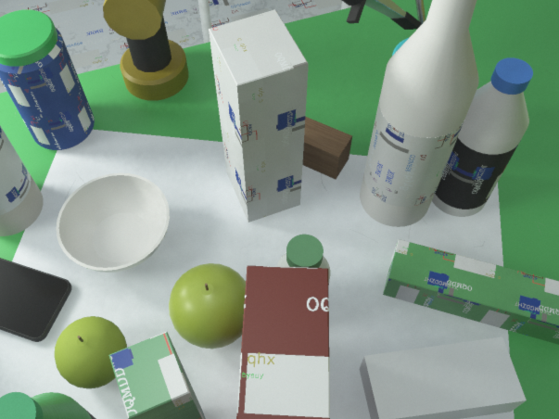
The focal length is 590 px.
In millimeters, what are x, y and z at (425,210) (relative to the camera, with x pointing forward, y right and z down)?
(636, 153, 2)

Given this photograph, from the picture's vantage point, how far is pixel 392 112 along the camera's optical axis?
1.680 feet

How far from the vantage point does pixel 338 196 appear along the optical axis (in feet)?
2.18

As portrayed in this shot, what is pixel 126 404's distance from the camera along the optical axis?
0.34 meters

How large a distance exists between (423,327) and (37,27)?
1.604 ft

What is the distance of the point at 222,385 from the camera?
21.67 inches

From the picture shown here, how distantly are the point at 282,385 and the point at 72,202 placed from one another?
0.36 meters

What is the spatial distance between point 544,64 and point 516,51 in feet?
0.12

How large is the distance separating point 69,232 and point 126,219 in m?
0.06

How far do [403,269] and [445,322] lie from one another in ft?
0.23

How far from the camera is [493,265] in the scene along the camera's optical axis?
57.5 centimetres

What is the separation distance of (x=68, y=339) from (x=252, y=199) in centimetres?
22.5

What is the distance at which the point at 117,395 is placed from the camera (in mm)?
544

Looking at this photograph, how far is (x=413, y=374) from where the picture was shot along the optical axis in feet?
1.70

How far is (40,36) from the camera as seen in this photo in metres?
0.58

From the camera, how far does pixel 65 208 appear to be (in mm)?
607

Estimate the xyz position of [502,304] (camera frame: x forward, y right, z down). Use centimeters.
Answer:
(55.4, 20.3, 8.7)

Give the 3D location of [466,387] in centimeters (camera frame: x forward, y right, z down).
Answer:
(51.3, 15.9, 15.2)
